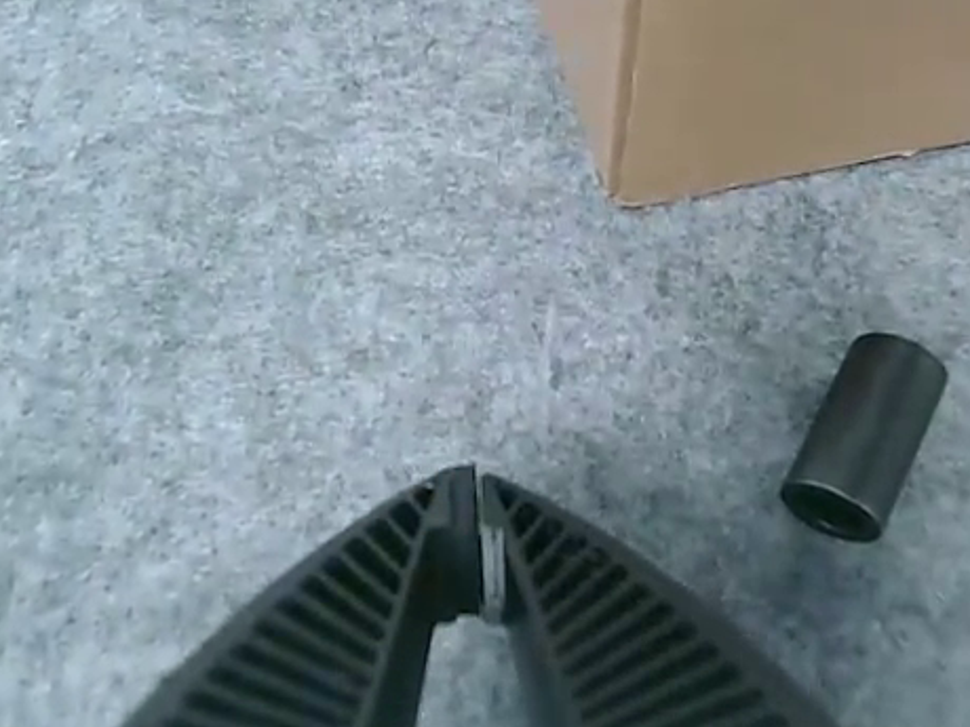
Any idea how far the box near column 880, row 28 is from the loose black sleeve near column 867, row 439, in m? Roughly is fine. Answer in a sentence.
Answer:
Taking depth into account, the box near column 880, row 28 and the loose black sleeve near column 867, row 439 are 0.07 meters apart.
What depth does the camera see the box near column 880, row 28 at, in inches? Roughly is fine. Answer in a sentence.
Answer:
The box near column 880, row 28 has a depth from the camera of 7 inches.
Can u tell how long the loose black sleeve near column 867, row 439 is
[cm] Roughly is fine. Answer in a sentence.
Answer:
Tip to tip, the loose black sleeve near column 867, row 439 measures about 4 centimeters.
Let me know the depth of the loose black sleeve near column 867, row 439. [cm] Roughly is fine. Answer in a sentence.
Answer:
The distance from the camera to the loose black sleeve near column 867, row 439 is 16 centimeters.
